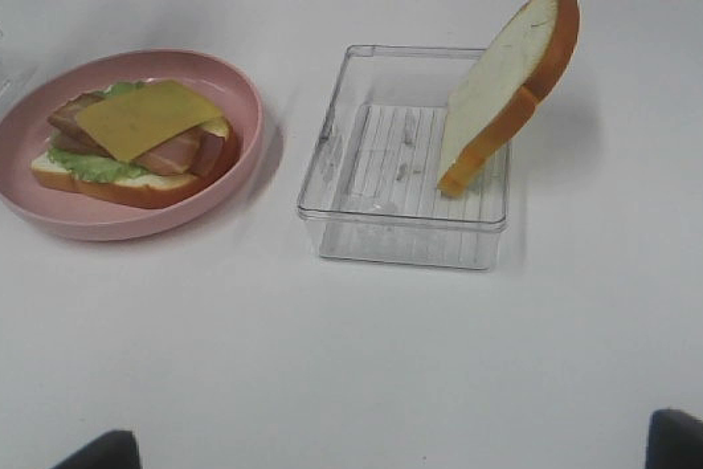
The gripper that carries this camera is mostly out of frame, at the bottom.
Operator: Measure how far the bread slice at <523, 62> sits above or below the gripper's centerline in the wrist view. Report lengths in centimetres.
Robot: up: 5.8 cm
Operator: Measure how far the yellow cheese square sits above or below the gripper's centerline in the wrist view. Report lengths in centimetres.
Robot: up: 1.6 cm
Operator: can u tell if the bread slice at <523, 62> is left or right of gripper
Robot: right
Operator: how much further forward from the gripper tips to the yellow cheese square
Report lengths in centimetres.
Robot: 41.0 cm
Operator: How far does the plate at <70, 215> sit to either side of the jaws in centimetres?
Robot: left: 21.8 cm
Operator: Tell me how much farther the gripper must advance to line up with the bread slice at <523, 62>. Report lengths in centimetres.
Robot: 33.6 cm
